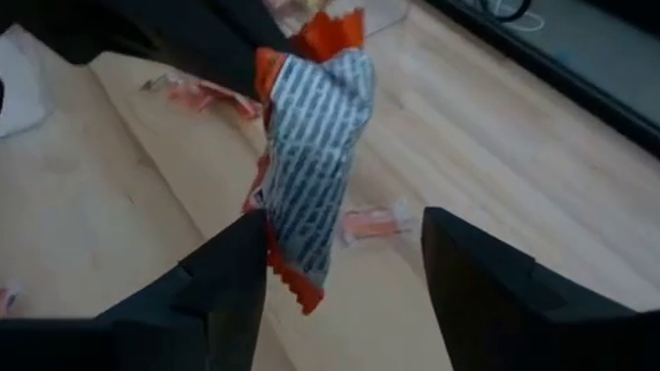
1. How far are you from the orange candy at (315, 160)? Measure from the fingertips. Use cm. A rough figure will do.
approx. 3 cm
